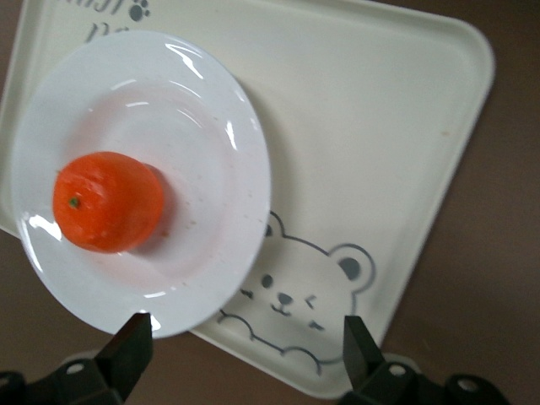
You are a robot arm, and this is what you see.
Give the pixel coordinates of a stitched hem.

Can't see any stitched hem

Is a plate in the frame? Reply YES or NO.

YES

